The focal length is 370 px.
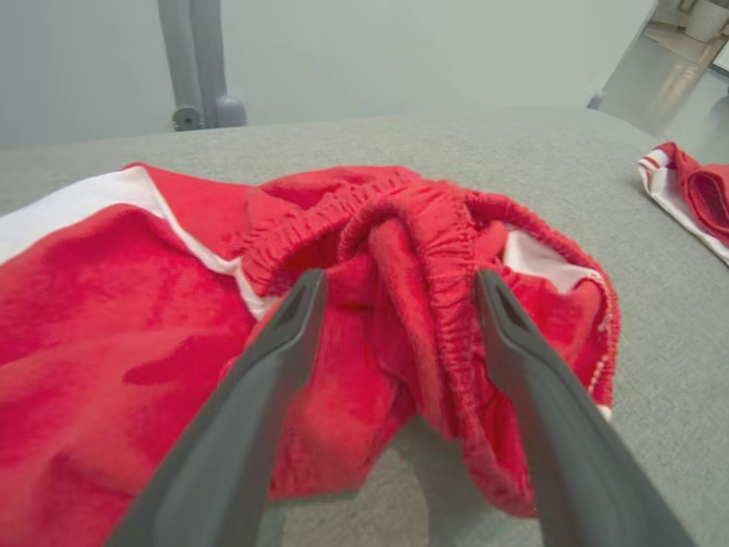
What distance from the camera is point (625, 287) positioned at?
0.210 m

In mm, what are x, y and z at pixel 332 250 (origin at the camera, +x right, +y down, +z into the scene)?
(-11, -8, 134)

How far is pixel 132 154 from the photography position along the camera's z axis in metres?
0.229

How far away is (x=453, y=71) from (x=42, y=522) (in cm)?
78.2

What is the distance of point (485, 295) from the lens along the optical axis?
3.58 inches

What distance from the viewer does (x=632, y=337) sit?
184mm

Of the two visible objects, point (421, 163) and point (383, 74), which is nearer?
point (421, 163)

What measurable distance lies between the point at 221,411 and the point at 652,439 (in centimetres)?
17.6

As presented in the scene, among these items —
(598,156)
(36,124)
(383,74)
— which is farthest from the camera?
(383,74)

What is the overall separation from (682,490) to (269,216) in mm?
199

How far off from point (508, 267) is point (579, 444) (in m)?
0.070

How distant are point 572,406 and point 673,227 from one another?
30.2cm

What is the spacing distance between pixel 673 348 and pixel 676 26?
17.337 ft

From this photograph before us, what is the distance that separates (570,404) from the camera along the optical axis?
0.065 metres

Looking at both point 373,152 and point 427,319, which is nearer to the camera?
point 427,319

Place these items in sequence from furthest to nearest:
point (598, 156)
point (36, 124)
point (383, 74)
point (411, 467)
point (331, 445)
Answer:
point (383, 74), point (36, 124), point (598, 156), point (411, 467), point (331, 445)

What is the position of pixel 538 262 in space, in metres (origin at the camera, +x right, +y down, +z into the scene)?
(0.061, -0.004, 0.128)

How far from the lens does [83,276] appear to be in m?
0.136

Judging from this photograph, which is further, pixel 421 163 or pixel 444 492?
pixel 421 163

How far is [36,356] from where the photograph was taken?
117 millimetres

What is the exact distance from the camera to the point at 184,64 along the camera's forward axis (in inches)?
18.69

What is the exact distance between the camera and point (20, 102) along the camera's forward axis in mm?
415

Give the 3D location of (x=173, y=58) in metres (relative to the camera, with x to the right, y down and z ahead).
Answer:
(-0.239, -0.270, 0.463)
